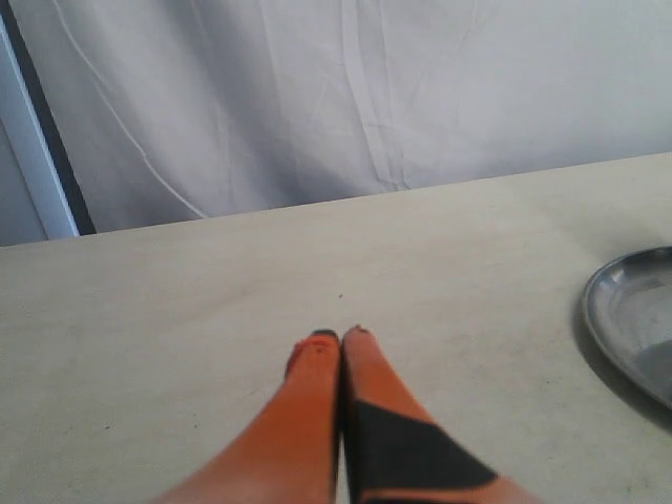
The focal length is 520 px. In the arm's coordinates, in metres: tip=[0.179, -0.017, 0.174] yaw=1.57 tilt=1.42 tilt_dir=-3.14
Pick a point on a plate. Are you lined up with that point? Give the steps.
Plate: at (626, 301)
Going straight down, the gripper lands: below the picture
Offset right in the picture ≈ 0.238 m
Offset up in the picture ≈ 0.265 m
Picture right, in the arm's axes = (cos(yaw), sin(yaw)) = (cos(1.57), sin(1.57)) = (0.001, 1.000)
Picture up, in the arm's axes = (-sin(yaw), cos(yaw)) = (-1.000, 0.001)
Move = offset right · picture right + offset up · picture up = 0.238 · (0.001, 1.000) + 0.265 · (-1.000, 0.001) = (-0.265, 0.238) m
New position = tip + move = (0.179, -0.017) + (-0.265, 0.238) = (-0.086, 0.221) m
Length of the move = √((-0.265)² + 0.238²) = 0.356 m
Lined up (within 0.02 m)? 0.356 ≥ 0.02, so no
